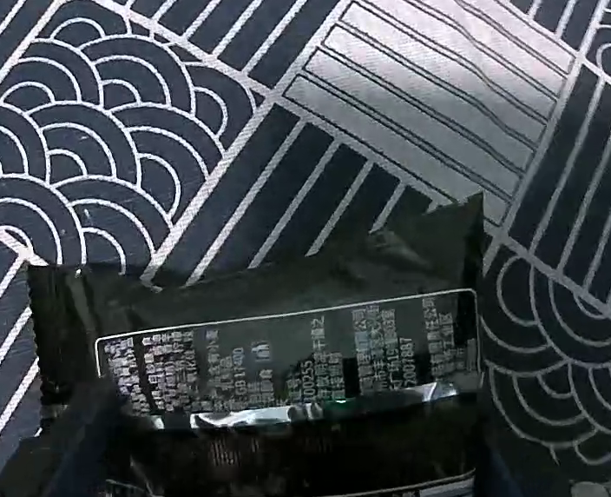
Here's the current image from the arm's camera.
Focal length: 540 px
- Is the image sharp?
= No, it is somewhat soft and grainy, and the small print is hard to read.
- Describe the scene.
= A dark, shiny sealed packet with small pale printing lies on a surface with a bold geometric pattern. The pattern combines stripes and overlapping arcs in dark and pale tones. Dark, indistinct shapes, perhaps the gripper, show at the lower edge.
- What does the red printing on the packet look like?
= The printing on the packet is pale, not red, and appears as small rows of characters inside a thin outlined box.
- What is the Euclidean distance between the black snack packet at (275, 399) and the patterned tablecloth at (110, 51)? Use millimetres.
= 106
